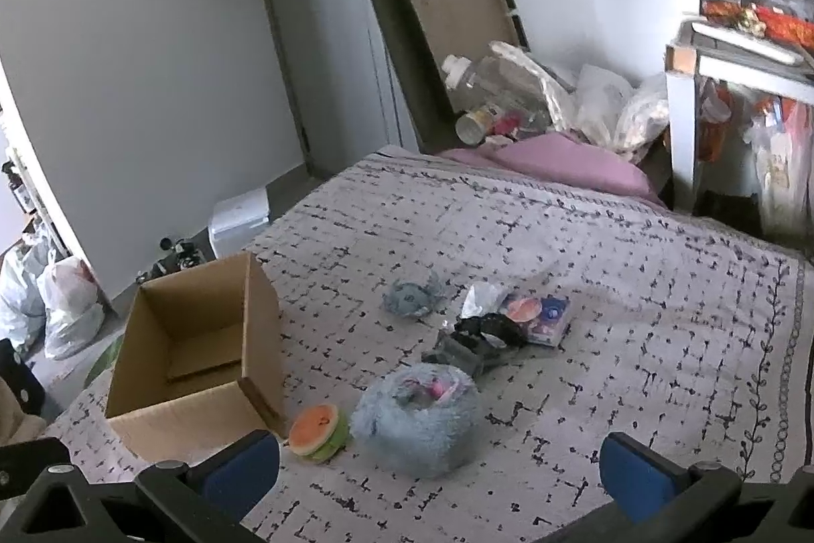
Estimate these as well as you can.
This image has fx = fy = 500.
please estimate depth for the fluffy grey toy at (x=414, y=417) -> 36.0cm.
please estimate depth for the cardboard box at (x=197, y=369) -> 52.7cm.
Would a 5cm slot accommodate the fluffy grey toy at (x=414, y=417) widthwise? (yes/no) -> No.
